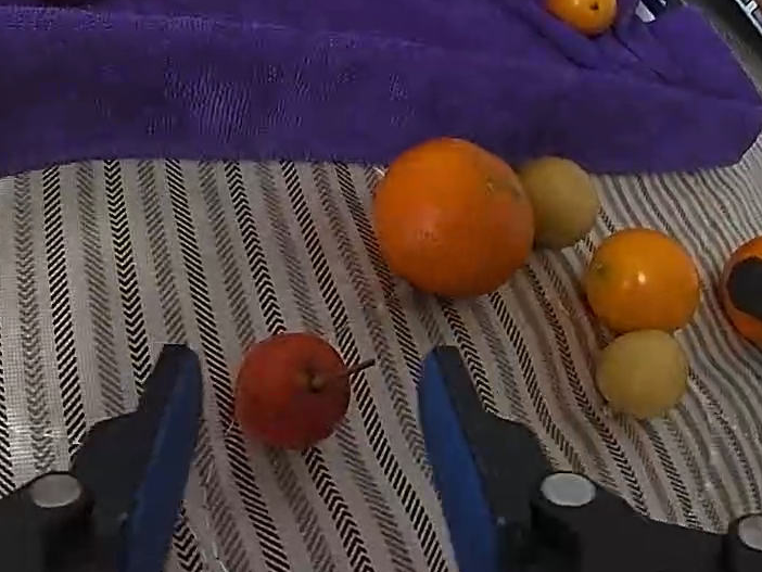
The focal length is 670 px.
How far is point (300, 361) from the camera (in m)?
0.124
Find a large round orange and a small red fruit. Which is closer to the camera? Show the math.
Large round orange: pixel (456, 226), depth ≈ 15.0 cm
Small red fruit: pixel (293, 382), depth ≈ 12.1 cm
Compare the depths: 12.1 < 15.0
Closer to the camera: small red fruit
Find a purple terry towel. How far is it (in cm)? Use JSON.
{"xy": [329, 0], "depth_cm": 23.1}
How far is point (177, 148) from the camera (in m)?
0.167
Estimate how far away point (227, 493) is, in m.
0.120
